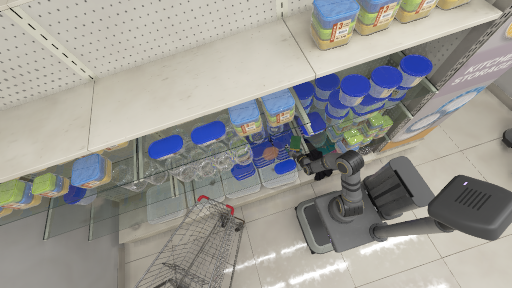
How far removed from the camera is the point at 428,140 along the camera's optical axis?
2.150 metres

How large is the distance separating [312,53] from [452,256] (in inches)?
82.04

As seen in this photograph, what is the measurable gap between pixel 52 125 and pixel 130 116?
13.65 inches

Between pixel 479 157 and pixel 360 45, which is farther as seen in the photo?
pixel 479 157

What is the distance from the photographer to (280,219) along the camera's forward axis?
201.4 cm

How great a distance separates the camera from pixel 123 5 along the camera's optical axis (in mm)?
739

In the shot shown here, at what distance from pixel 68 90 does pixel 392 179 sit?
1.487m

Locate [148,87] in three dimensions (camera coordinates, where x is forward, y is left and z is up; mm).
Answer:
(875, 452, 237)

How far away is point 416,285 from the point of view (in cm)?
165.9

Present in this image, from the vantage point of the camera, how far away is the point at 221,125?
1.024 meters

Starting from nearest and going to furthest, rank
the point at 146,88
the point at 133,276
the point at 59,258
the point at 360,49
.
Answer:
the point at 360,49, the point at 146,88, the point at 59,258, the point at 133,276

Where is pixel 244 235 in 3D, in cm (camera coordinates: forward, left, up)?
(199.6, 11.0, -87.8)

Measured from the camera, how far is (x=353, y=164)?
81.3cm

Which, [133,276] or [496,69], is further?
[133,276]

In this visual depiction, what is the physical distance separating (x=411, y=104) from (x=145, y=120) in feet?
5.089

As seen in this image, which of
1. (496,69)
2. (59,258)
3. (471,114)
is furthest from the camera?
(471,114)

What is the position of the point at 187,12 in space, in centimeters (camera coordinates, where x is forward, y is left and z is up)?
(81.8, 26.9, 51.7)

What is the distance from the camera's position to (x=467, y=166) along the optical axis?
1.990 meters

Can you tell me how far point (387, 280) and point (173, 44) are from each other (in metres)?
2.253

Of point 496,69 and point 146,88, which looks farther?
point 496,69

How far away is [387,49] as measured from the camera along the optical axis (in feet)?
2.580

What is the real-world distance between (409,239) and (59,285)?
2.707 m

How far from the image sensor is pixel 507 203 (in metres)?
0.448
